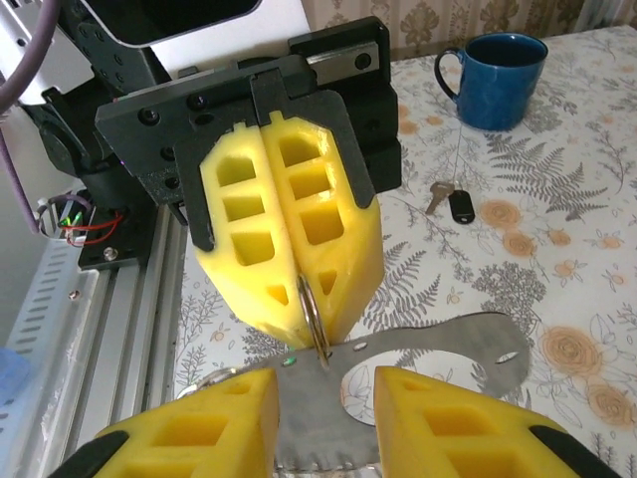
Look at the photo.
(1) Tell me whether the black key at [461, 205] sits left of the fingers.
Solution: No.
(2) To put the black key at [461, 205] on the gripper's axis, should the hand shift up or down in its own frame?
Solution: Down.
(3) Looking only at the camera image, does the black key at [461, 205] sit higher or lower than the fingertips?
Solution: Higher.
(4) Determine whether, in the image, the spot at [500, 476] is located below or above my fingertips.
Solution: Below.
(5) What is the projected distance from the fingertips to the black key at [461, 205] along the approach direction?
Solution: 0.306 metres.
